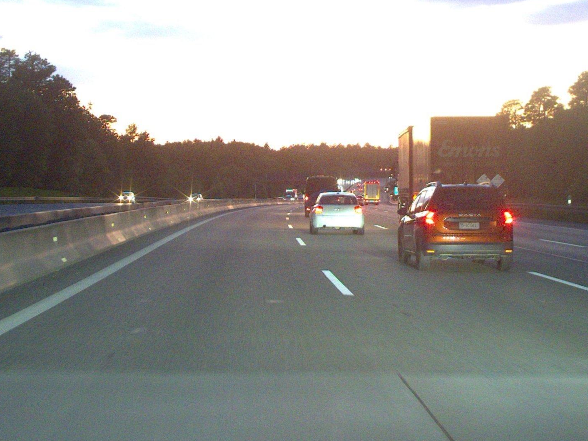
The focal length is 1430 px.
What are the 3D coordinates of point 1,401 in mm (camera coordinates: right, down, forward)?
(-2119, 1305, 10314)

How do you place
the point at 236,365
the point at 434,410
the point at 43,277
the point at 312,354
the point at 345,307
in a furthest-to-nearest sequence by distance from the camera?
1. the point at 43,277
2. the point at 345,307
3. the point at 312,354
4. the point at 236,365
5. the point at 434,410

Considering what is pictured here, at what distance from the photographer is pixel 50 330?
611 inches

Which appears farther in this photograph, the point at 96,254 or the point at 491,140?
the point at 491,140

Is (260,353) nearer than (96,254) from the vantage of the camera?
Yes

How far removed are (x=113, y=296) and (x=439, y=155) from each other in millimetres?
30411

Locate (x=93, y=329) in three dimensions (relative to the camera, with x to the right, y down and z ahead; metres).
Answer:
(-2.19, 1.18, 15.53)

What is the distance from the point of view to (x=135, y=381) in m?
11.4

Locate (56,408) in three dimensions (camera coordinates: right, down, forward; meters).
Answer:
(-1.66, 1.31, 9.99)

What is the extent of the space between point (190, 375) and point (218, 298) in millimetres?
8491

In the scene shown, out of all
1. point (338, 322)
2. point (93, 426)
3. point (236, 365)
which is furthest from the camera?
point (338, 322)

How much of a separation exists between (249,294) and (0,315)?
4.99 meters

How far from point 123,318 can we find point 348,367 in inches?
202

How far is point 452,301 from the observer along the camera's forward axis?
20096 millimetres

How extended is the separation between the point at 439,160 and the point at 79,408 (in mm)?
39153

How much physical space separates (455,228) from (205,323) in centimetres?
913

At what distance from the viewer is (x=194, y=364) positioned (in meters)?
12.6

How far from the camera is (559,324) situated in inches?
666

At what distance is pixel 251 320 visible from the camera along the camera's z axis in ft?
55.7

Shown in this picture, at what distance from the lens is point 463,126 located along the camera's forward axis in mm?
46151

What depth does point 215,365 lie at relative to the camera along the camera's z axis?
41.0 feet

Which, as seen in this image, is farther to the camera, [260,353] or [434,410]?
[260,353]

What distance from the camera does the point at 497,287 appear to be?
23.4m
